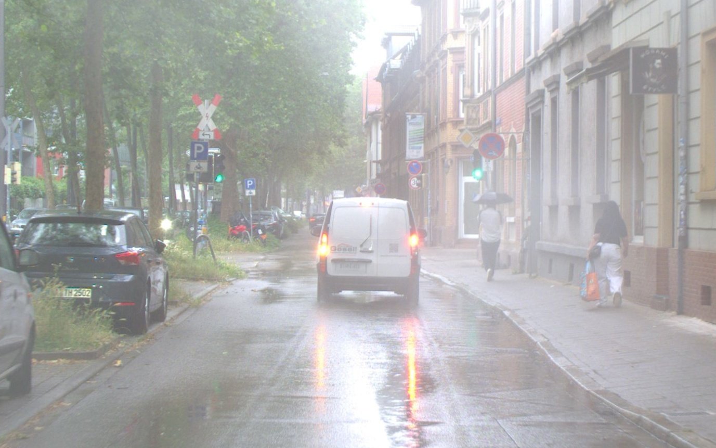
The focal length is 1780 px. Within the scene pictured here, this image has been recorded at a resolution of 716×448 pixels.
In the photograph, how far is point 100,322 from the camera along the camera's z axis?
18043mm

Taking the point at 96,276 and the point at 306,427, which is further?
the point at 96,276

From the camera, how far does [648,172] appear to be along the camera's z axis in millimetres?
28098

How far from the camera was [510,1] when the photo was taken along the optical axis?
48781mm

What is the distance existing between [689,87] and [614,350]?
203 inches

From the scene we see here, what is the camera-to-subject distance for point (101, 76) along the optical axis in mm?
27319

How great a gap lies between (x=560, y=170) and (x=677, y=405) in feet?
79.4

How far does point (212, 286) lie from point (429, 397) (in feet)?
19.2

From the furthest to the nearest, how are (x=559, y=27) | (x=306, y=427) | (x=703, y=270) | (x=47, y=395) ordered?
1. (x=559, y=27)
2. (x=703, y=270)
3. (x=47, y=395)
4. (x=306, y=427)

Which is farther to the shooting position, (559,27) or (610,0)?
(559,27)

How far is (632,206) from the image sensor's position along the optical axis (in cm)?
2629

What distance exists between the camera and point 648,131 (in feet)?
92.2

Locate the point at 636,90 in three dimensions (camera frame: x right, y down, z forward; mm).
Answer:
(4440, -2104, 28415)

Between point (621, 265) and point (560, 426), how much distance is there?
45.0 ft

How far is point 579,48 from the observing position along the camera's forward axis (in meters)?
35.2

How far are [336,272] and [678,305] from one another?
6.98 m

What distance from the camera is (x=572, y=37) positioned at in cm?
3563

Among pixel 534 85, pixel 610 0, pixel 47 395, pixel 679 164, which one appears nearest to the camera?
pixel 47 395

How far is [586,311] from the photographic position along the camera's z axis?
26.3m

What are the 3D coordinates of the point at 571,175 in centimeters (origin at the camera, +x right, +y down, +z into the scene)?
(442, -99, 3690)

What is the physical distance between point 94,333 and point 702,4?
31.5 feet

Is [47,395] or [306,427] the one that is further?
[47,395]

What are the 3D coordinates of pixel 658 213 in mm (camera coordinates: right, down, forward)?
(4715, -173, 28028)
